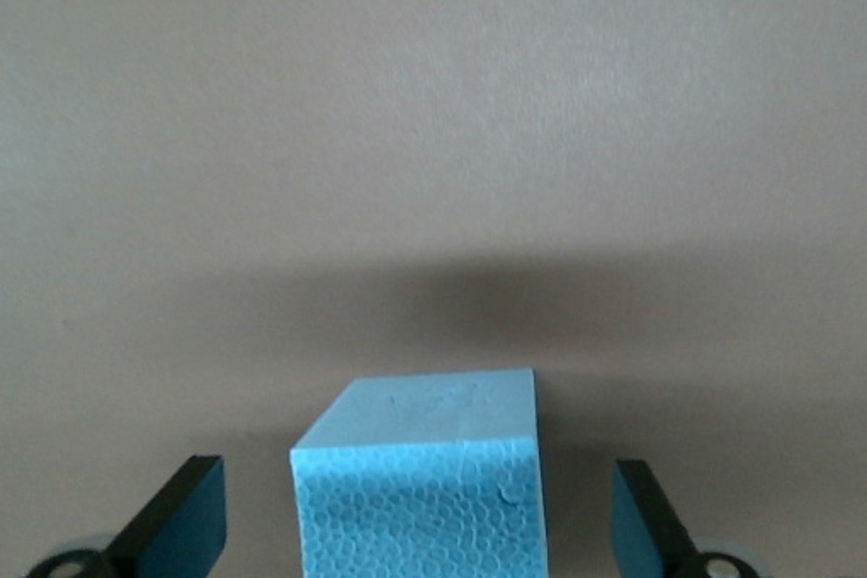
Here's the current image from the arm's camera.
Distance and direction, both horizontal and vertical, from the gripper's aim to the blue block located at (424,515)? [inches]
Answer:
0.1 inches to the right and 0.1 inches down
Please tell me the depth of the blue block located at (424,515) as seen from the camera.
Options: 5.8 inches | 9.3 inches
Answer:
5.8 inches
